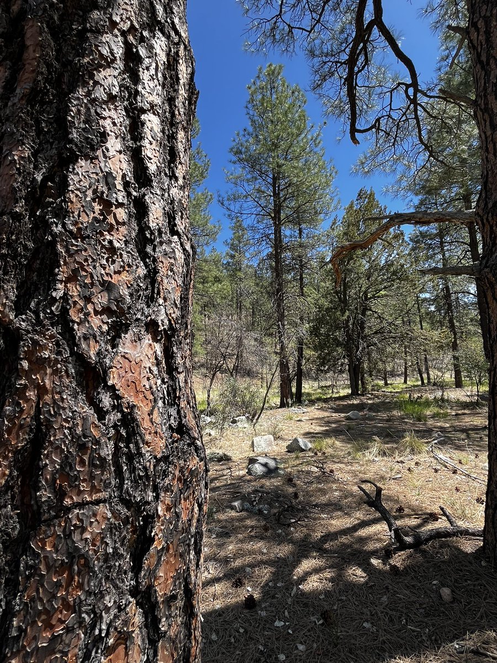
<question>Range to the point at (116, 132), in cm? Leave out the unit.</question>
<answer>140</answer>
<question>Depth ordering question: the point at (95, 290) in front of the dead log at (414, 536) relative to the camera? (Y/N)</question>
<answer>Y</answer>
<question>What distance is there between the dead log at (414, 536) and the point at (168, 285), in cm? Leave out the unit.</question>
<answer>305</answer>
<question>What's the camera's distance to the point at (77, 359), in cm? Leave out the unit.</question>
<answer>128</answer>
